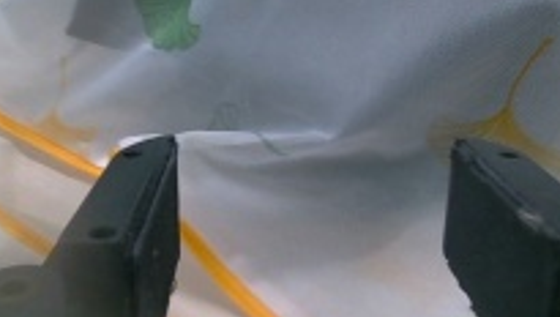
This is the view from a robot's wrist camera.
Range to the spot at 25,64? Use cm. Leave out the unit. 30.3
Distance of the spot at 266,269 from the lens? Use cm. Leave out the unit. 22.9
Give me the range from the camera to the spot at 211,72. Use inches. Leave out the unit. 10.4
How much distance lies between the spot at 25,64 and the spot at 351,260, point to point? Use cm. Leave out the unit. 19.6
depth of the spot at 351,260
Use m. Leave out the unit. 0.228
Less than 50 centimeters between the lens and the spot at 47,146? Yes.
